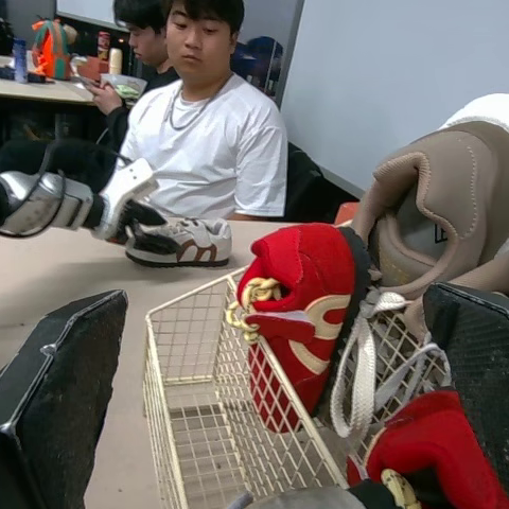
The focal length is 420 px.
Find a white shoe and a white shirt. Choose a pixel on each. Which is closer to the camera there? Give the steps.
White shoe: pixel (205, 241), depth ≈ 58.6 cm
White shirt: pixel (221, 167), depth ≈ 96.8 cm
Comparison: 58.6 < 96.8
Answer: white shoe
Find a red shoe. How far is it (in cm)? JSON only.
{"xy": [318, 264], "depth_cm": 23.3}
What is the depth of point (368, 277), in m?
0.243
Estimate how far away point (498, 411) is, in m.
0.075
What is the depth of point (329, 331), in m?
0.241
